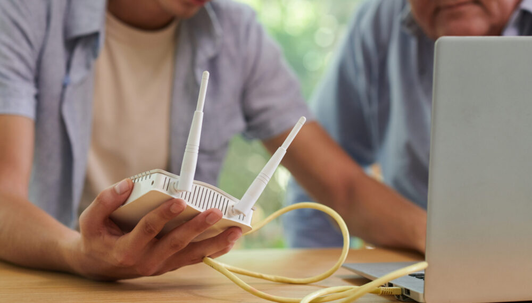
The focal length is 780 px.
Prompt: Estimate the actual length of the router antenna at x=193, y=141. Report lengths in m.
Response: about 0.12 m

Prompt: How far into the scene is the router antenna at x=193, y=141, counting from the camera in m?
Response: about 0.80 m

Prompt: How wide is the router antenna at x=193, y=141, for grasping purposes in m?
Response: about 0.01 m

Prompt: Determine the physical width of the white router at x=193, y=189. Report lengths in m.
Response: about 0.17 m

